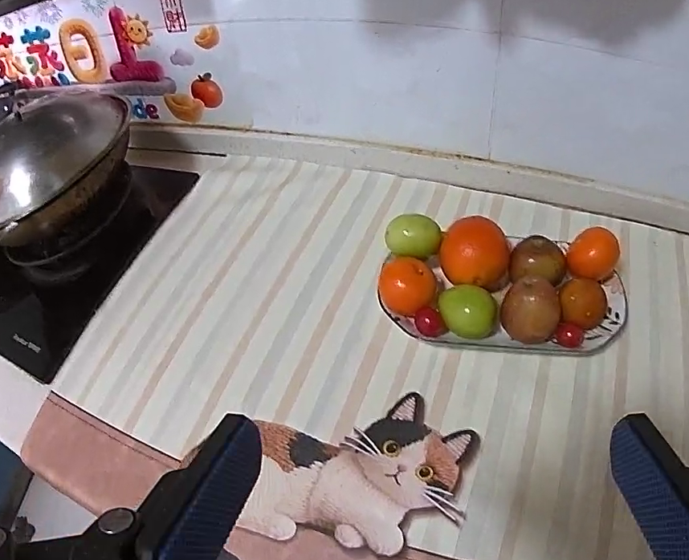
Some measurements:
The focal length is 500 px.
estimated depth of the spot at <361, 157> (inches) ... 27.8
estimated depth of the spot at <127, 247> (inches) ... 26.5
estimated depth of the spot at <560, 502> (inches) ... 15.1
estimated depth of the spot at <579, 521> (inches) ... 14.4
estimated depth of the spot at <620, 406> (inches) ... 17.0
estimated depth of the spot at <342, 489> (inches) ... 16.7
